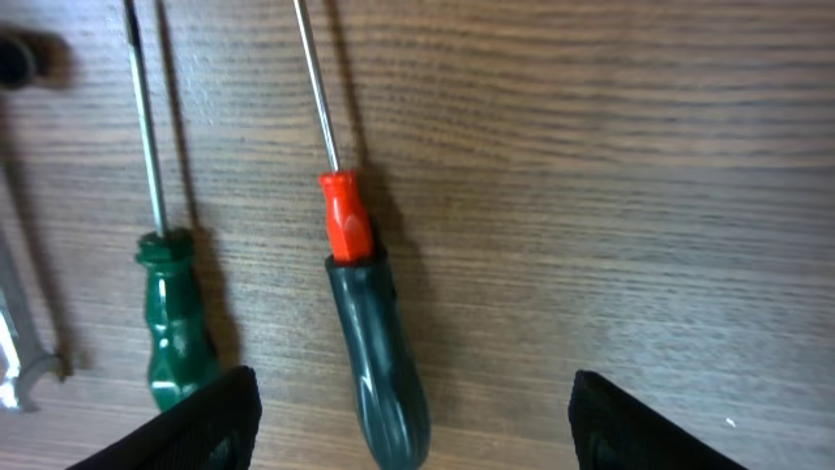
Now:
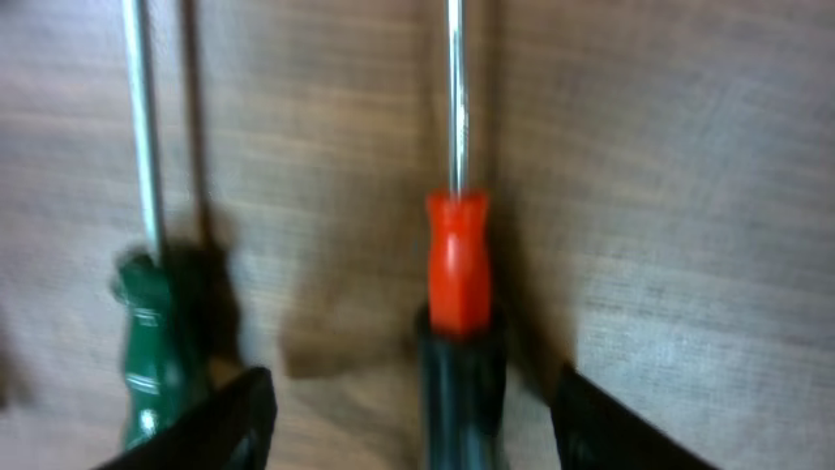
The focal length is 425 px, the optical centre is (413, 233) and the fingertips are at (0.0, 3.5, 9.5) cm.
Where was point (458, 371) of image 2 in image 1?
[356, 287]
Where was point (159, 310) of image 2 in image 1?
[166, 269]
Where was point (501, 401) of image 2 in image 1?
[394, 304]
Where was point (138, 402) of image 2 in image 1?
[157, 337]
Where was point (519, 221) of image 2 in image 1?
[390, 189]
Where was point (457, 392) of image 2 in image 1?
[358, 304]
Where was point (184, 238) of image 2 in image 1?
[181, 225]
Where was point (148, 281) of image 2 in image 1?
[156, 249]
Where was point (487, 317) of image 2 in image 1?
[368, 249]
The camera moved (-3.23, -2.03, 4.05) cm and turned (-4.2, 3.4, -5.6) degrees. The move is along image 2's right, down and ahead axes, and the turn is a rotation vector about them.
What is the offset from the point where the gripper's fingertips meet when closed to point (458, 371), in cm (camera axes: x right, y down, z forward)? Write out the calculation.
In image 1: (356, 287)
Lens distortion: small
Without the rotation = (356, 287) rotated by (4.2, -3.4, 5.6) degrees = (327, 249)
Shift in x = 327 - 458 = -131 px
Pixels from centre = 327 - 413 = -86 px
Depth = (focal length · move right - pixels from centre · move ahead) / shift = (425 · (-3.23) - (-86) · 4.05) / (-131) = (-1372.75 - (-348.3)) / (-131) = -1024.45 / (-131) = 7.8 cm
Right of the camera = (x - centre x) · depth / focal length = (458 - 413) · 7.8 / 425 = 0.8 cm
Down from the camera = (y - centre y) · depth / focal length = (371 - 233) · 7.8 / 425 = 2.5 cm
From the fingertips = (right, down, depth) - fingertips = (0.8, 2.5, 7.8) - (0.0, 3.5, 9.5) = (0.8, -1.0, -1.7) cm
Would closing now pinch that exact spot? maybe
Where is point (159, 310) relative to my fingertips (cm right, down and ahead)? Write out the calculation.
In image 1: (166, 269)
Lens distortion: small
Without the rotation = (166, 269) rotated by (4.2, -3.4, 5.6) degrees = (131, 212)
Shift in y = 212 - 310 = -98 px
Pixels from centre = 212 - 233 = -21 px
Depth = (focal length · move down - pixels from centre · move ahead) / shift = (425 · (-2.03) - (-21) · 4.05) / (-98) = (-862.75 - (-85.05)) / (-98) = -777.7 / (-98) = 7.9 cm
Right of the camera = (x - centre x) · depth / focal length = (159 - 413) · 7.9 / 425 = -4.7 cm
Down from the camera = (y - centre y) · depth / focal length = (310 - 233) · 7.9 / 425 = 1.4 cm
From the fingertips = (right, down, depth) - fingertips = (-4.7, 1.4, 7.9) - (0.0, 3.5, 9.5) = (-4.7, -2.1, -1.6) cm
Would closing now pinch that exact spot? no
